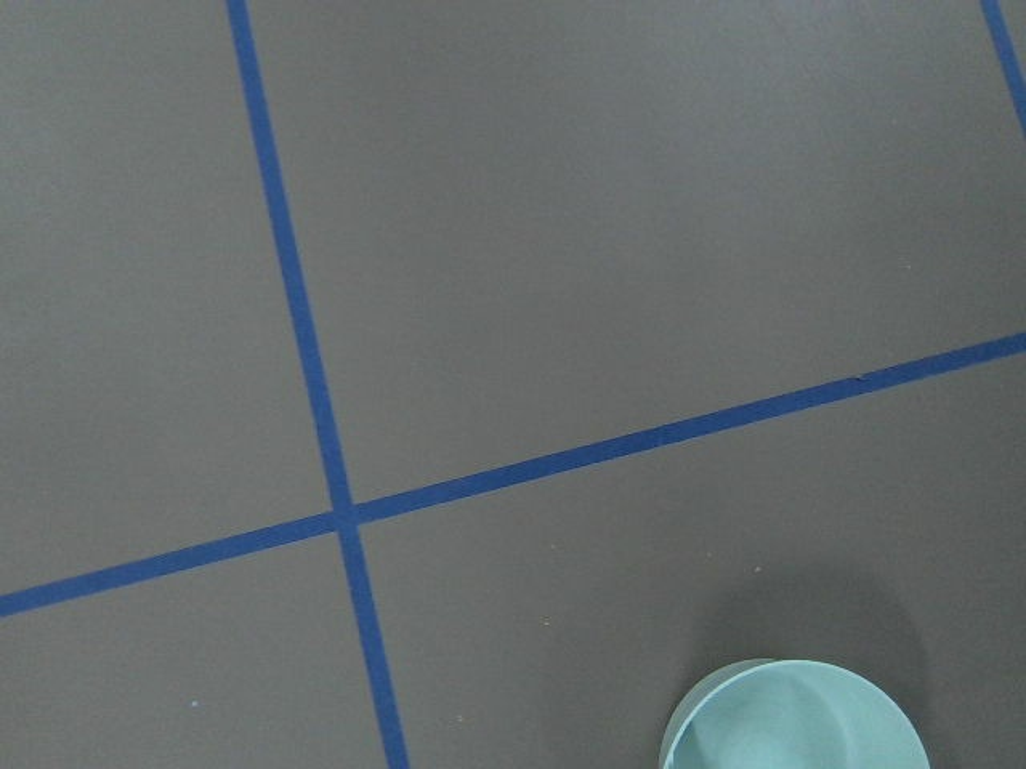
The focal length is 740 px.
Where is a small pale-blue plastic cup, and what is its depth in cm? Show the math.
Pixel: (760, 713)
Opposite edges: (672, 714), (904, 714)
Span in the image = 904 − 672 = 232 px
Actual span ≈ 10.5 cm
Distance = focal length × actual span / span in the image = 740 × 10.5 / 232 = 33.5 cm
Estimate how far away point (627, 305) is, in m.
0.385
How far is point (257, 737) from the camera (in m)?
0.357
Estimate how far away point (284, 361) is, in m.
0.374
